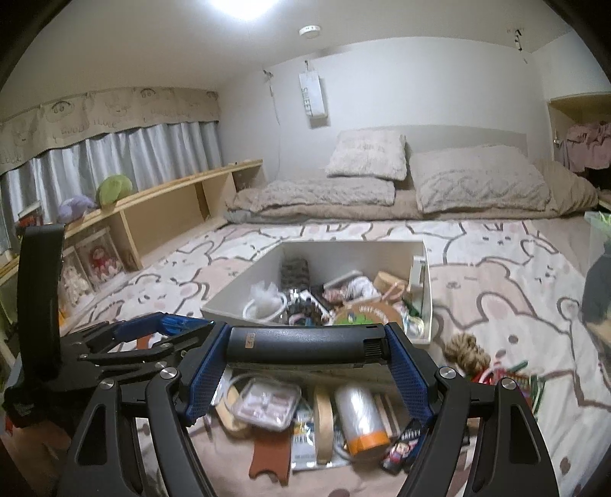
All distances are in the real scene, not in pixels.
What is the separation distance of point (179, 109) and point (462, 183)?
1.578 meters

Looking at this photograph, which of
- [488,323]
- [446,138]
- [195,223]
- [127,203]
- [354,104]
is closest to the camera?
[488,323]

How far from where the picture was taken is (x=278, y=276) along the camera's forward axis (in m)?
0.507

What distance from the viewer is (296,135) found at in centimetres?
130.1

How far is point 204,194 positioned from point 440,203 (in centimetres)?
129.2

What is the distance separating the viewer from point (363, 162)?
3.305 ft

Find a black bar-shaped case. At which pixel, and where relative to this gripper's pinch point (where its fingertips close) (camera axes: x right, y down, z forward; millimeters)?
(306,342), offset (-2, -1, -27)

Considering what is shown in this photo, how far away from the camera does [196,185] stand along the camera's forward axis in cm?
126.4

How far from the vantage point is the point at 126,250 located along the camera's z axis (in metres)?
0.708

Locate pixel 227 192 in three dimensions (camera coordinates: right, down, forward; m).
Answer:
(-0.453, -0.402, 1.240)

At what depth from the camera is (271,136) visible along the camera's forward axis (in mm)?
1357

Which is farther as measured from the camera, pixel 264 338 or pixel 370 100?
pixel 370 100

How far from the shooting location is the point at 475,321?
324 mm

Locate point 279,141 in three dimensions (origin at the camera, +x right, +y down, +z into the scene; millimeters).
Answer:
(-180, -775, 1358)

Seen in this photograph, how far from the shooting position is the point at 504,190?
2.204 feet

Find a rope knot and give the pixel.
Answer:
[468, 350]

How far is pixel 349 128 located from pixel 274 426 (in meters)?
1.378

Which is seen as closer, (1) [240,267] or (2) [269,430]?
(2) [269,430]

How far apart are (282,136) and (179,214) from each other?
788 mm
